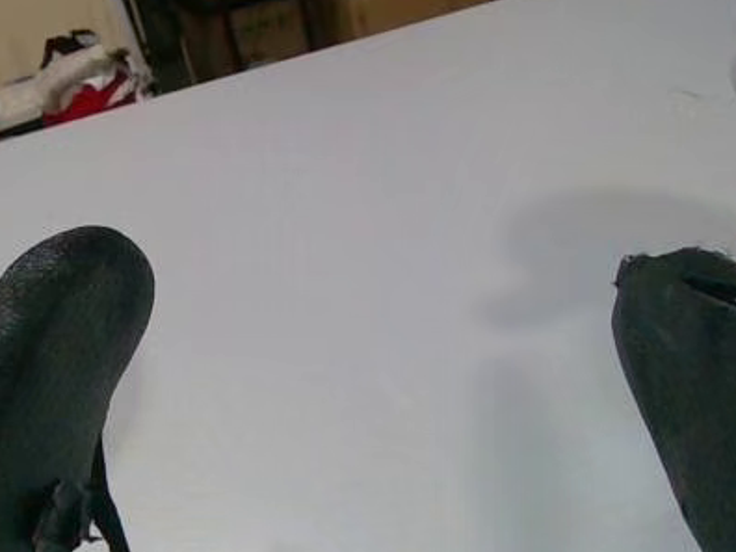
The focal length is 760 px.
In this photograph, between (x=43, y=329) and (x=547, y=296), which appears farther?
(x=547, y=296)

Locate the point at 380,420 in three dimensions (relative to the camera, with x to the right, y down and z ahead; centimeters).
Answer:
(0.3, 4.6, 25.0)

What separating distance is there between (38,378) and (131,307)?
0.027 metres

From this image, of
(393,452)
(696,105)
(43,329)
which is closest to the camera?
(43,329)

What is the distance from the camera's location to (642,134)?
0.378m

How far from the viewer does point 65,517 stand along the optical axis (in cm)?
7.4

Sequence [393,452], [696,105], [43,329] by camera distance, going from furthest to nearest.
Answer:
1. [696,105]
2. [393,452]
3. [43,329]

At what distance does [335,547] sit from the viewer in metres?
0.215

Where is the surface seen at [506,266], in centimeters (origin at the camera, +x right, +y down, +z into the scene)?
(5.4, -0.4, 30.5)

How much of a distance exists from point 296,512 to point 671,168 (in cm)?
23.1

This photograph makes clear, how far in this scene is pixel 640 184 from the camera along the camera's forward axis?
34.0 cm

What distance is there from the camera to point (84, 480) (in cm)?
8.2

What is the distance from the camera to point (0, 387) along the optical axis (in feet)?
0.211

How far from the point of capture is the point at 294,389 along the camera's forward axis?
0.268 metres

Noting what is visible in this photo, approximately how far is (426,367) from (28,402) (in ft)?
0.678

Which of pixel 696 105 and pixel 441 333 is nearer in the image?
pixel 441 333

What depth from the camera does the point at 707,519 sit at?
0.089m

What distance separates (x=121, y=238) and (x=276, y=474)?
0.157 metres

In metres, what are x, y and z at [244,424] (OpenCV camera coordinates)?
(-0.042, 0.050, 0.257)

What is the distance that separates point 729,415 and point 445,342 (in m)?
0.196

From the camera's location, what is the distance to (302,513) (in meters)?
0.226
